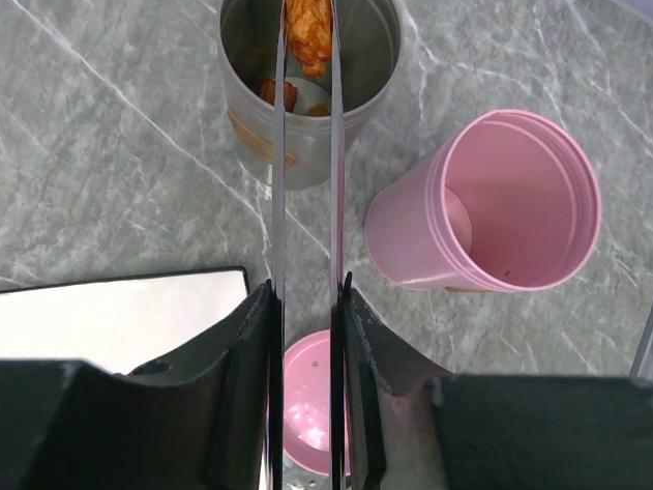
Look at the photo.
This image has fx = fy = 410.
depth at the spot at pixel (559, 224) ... 26.8 cm
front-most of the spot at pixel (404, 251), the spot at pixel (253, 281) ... the spot at pixel (404, 251)
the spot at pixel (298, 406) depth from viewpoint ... 34.0 cm
